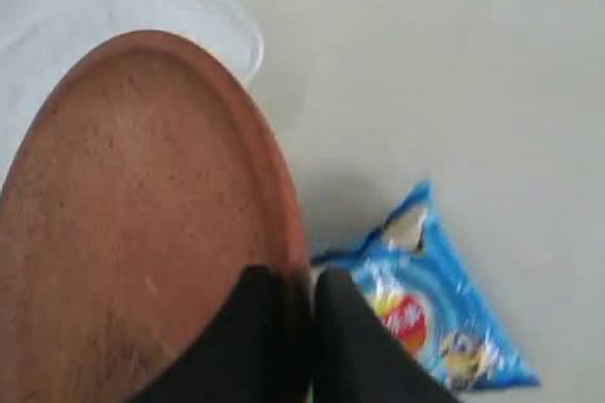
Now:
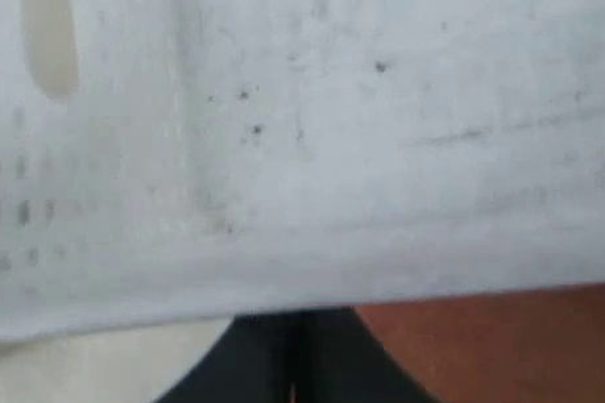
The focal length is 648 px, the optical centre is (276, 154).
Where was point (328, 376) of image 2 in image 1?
on the gripper
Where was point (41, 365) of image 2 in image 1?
out of view
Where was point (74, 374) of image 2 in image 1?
out of view
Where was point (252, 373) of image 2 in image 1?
on the gripper
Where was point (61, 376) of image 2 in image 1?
out of view
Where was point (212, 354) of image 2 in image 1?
on the gripper
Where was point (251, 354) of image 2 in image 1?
on the gripper
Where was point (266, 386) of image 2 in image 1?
on the gripper
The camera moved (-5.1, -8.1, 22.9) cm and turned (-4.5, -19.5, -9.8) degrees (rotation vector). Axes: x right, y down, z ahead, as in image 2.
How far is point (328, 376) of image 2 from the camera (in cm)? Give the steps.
Same point in image 1: it moves with the camera, so can't triangulate
Depth ≈ 8.0 cm
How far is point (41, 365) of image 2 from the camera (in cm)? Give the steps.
Same point in image 1: out of view, so can't triangulate
Depth ≈ 21.2 cm
